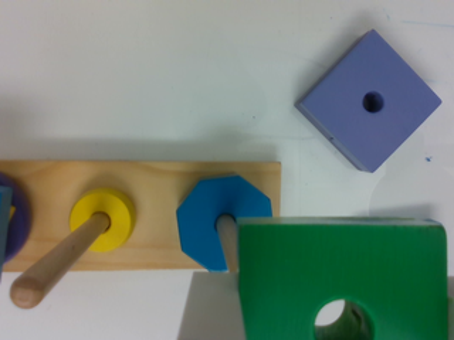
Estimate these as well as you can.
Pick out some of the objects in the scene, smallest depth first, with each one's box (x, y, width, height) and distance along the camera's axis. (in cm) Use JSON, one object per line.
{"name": "blue octagonal block", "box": [177, 176, 95, 96], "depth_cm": 31.5}
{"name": "yellow ring", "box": [70, 188, 65, 64], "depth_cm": 32.3}
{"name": "purple round disc", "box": [0, 173, 31, 89], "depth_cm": 32.3}
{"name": "wooden peg board", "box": [0, 162, 281, 110], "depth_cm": 34.3}
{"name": "blue octagonal block", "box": [295, 30, 146, 141], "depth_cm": 35.2}

